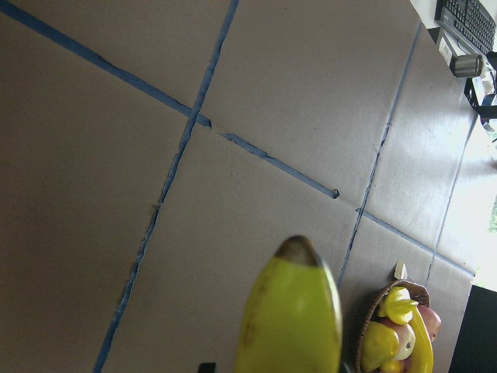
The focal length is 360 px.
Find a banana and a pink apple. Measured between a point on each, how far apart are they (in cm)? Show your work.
Banana: pixel (290, 334), depth ≈ 19.3 cm
Pink apple: pixel (432, 320), depth ≈ 76.9 cm
Offset across the image ≈ 42.1 cm
Depth offset = 76.9 - 19.3 = 57.6 cm
Total distance = √(offset across the image² + depth offset²) = √(42.1² + 57.6²) = 71.3 cm
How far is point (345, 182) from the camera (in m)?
0.614
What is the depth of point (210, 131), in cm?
41.8
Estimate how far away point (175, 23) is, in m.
0.371
